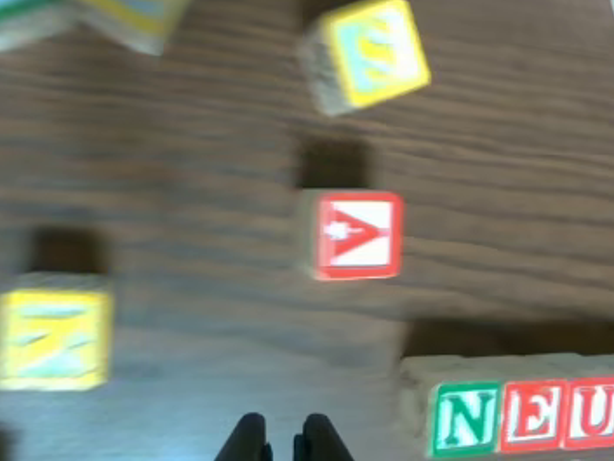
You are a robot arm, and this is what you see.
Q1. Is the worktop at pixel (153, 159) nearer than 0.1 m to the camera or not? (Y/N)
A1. N

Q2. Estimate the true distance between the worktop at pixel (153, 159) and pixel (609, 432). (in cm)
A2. approx. 21.4 cm

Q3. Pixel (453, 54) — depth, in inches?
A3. approx. 9.1 in

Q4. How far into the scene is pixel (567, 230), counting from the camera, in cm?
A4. approx. 25.7 cm

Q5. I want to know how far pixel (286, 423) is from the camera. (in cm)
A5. approx. 22.6 cm

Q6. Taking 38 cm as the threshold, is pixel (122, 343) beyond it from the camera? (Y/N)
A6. N

